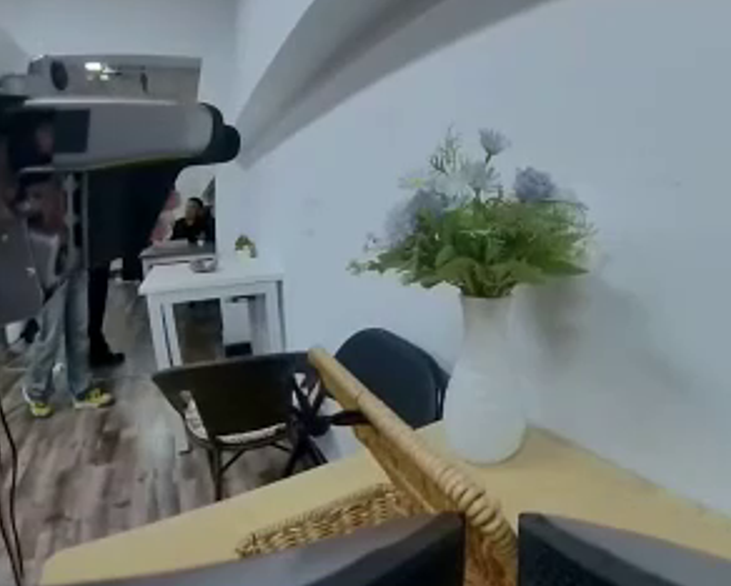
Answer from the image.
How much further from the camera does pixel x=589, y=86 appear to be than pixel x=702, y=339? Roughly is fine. Pixel x=589, y=86 is 10 centimetres farther back.
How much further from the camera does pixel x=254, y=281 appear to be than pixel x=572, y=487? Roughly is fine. Pixel x=254, y=281 is 144 centimetres farther back.
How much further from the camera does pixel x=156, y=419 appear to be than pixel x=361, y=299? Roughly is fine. Pixel x=156, y=419 is 109 centimetres farther back.
